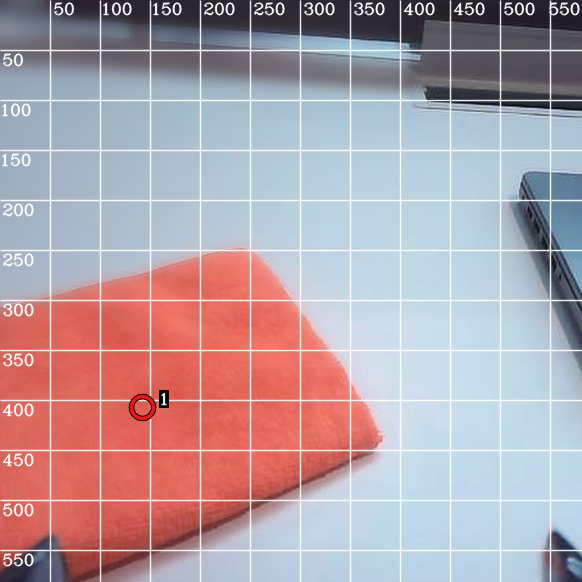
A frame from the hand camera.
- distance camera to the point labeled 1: 0.25m
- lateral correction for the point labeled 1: left
